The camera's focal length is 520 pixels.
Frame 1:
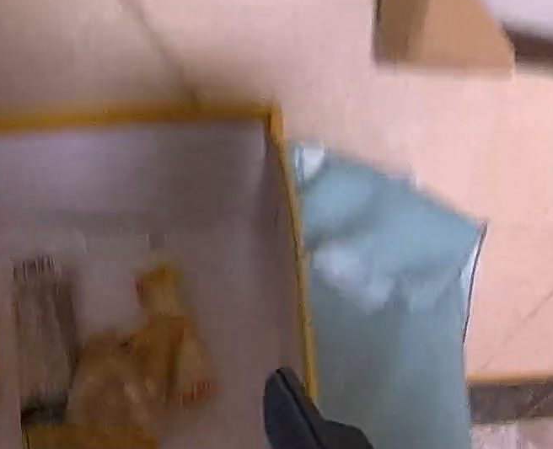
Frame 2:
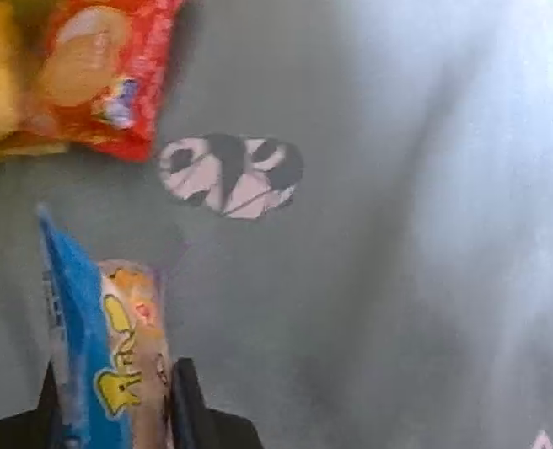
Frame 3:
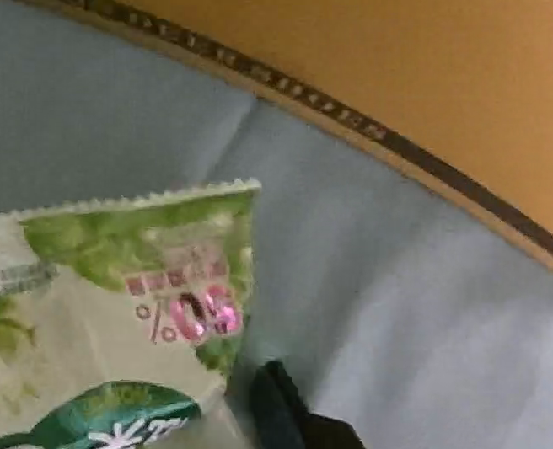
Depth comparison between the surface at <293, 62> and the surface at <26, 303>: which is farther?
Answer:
The surface at <293, 62>.
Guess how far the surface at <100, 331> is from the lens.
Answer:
About 7.4 cm.
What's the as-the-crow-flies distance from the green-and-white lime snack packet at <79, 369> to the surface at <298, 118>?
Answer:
About 9.2 cm.
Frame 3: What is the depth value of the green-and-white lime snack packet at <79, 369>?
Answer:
About 7.2 cm.
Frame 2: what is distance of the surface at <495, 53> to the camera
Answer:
About 18.6 cm.
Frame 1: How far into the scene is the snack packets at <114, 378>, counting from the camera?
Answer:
About 27.9 cm.
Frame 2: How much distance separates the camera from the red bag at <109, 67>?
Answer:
About 17.4 cm.
